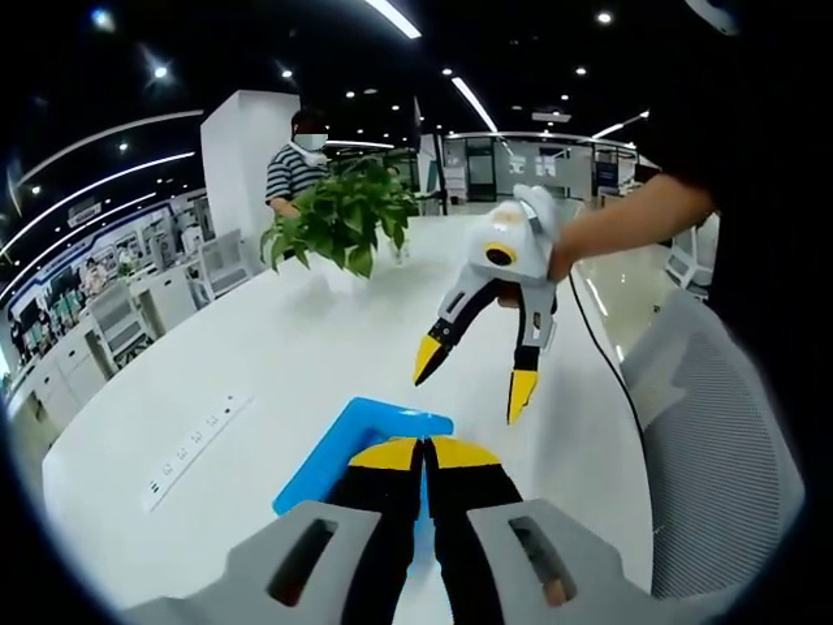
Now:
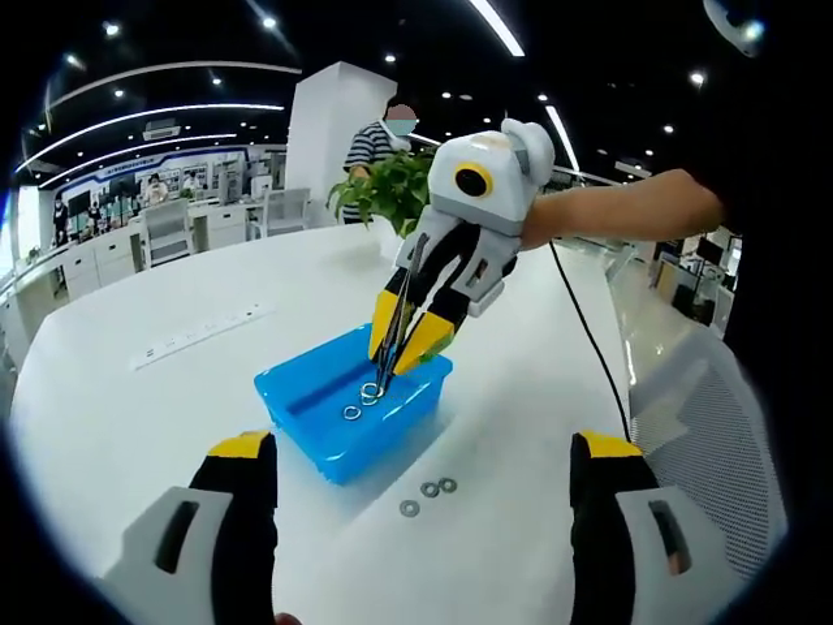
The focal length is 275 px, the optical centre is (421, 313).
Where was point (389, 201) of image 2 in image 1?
[324, 236]
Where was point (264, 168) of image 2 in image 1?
[191, 217]
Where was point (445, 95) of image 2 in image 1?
[349, 95]
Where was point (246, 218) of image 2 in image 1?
[187, 276]
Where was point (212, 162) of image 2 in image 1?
[140, 227]
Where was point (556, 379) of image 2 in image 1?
[548, 380]
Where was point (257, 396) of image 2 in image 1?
hidden
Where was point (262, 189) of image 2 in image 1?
[194, 242]
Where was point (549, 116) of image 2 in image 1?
[457, 87]
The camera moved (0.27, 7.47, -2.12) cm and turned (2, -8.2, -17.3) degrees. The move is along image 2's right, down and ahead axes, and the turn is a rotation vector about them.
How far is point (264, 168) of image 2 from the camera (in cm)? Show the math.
In image 1: (191, 217)
Lens distortion: too large to triangulate
Depth by eye ≈ 420.7 cm
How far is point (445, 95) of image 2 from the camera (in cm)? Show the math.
In image 1: (349, 95)
Lens distortion: too large to triangulate
Depth by eye ≈ 343.4 cm
